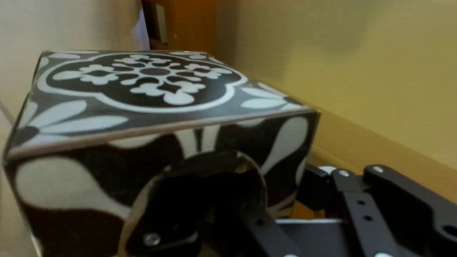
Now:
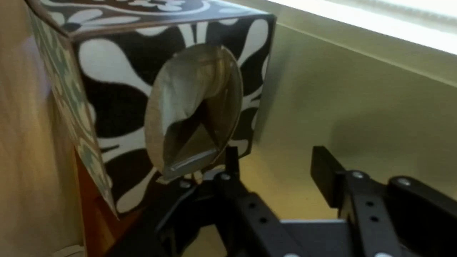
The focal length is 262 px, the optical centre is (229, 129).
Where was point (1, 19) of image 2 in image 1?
[124, 14]
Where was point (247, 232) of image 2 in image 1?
on the gripper
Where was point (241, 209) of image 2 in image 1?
on the gripper
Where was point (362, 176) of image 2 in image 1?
on the gripper
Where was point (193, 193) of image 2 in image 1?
on the gripper
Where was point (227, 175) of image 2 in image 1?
on the gripper
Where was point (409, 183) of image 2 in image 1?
on the gripper
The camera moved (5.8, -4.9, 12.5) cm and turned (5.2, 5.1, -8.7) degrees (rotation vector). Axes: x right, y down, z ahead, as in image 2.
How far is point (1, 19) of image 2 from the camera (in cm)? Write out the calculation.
In image 1: (124, 14)
Lens distortion: small
With the camera's turn undone = (124, 14) rotated by (-5.2, -5.1, 8.7) degrees = (118, 22)
Parallax in x = 118 - 1 = 117 px
Pixels from centre = 118 - 229 = -111 px
Depth = (focal length * move right - pixels from centre * move ahead) / parallax = (262 * 5.8 - (-111) * 12.5) / 117 = (1519.6 - (-1387.5)) / 117 = 2907.1 / 117 = 24.8 cm
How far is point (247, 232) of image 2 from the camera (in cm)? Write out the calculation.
In image 1: it moves with the camera, so can't triangulate
Depth by eye ~ 8.5 cm
